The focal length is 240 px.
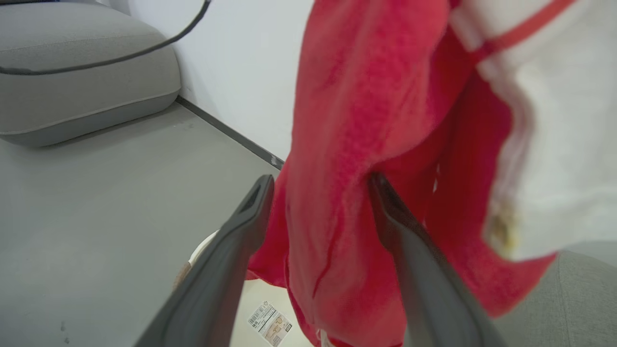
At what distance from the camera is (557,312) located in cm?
31.5

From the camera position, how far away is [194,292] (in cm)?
5.5
